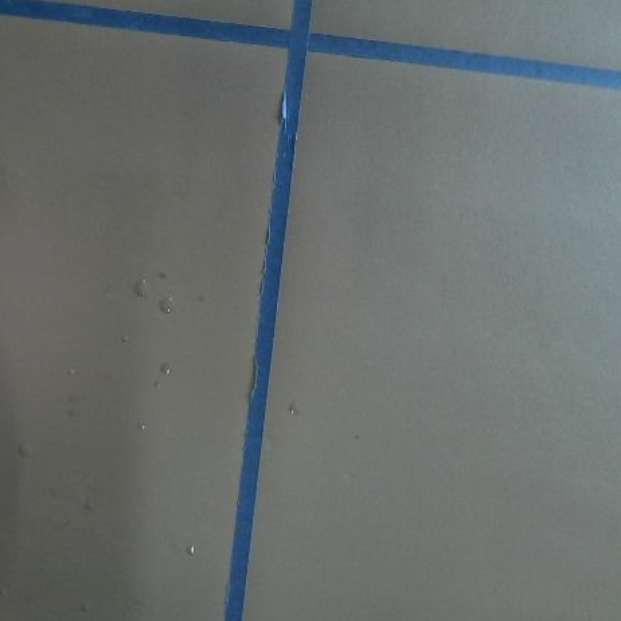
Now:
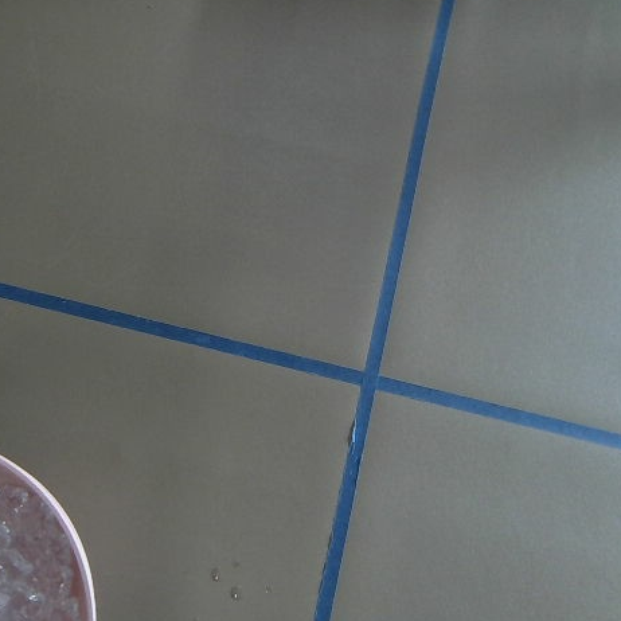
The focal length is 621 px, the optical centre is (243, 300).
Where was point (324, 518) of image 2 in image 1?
[258, 211]
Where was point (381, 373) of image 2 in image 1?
[311, 29]
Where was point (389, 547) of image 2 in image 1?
[337, 235]
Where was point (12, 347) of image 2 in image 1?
out of view
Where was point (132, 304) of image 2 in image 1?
out of view
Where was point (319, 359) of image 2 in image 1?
[232, 21]
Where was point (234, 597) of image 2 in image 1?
[164, 310]
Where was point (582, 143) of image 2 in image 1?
out of view
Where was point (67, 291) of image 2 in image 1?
out of view
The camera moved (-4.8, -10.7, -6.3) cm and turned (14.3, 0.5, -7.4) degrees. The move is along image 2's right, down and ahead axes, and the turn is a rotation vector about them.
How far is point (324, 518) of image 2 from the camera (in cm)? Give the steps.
In image 1: (258, 211)
Lens distortion: small
With the camera's turn undone = (258, 211) rotated by (-14.3, -0.5, 7.4) degrees = (254, 369)
Shift in y = 369 - 518 = -149 px
Pixels from centre = 369 - 300 = 69 px
Depth = (focal length * move down - pixels from centre * move ahead) / shift = (621 * (-10.7) - 69 * (-6.3)) / (-149) = (-6644.7 - (-434.7)) / (-149) = -6210 / (-149) = 41.7 cm
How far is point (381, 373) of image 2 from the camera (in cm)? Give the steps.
In image 1: (311, 29)
Lens distortion: small
With the camera's turn undone = (311, 29) rotated by (-14.3, -0.5, 7.4) degrees = (323, 208)
Shift in y = 208 - 373 = -165 px
Pixels from centre = 208 - 300 = -92 px
Depth = (focal length * move down - pixels from centre * move ahead) / shift = (621 * (-10.7) - (-92) * (-6.3)) / (-165) = (-6644.7 - 579.6) / (-165) = -7224.3 / (-165) = 43.8 cm
